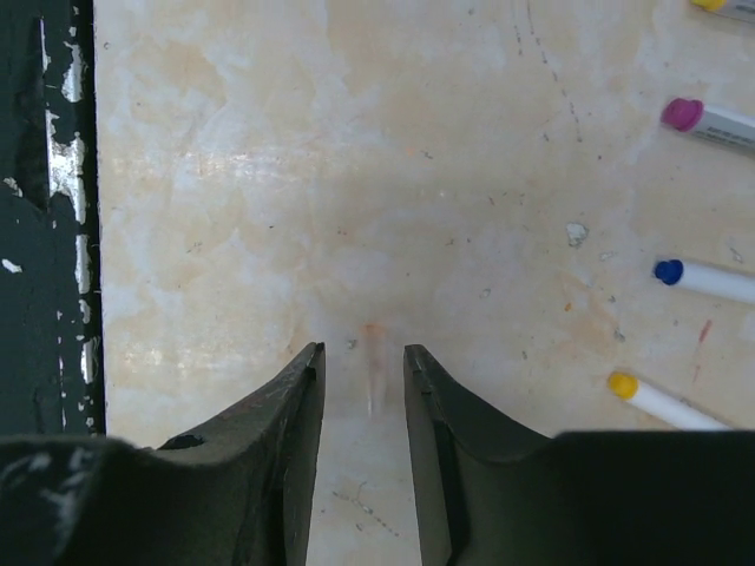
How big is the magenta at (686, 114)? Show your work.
Actual size ≈ 1.1 cm
Edge pixels: (668, 105), (698, 120)
Size in the image = √((698 - 668)² + (120 - 105)²) = 34 px
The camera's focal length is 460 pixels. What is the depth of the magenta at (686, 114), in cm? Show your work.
Distance from the camera = focal length · actual size / size in the image = 460 · 1.1 / 34 = 14.9 cm
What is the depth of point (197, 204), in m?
0.153
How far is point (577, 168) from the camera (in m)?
0.162
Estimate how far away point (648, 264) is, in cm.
17.1
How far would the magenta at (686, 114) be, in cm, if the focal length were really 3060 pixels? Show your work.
Distance from the camera = focal length · actual size / size in the image = 3060 · 1.1 / 34 = 99.0 cm
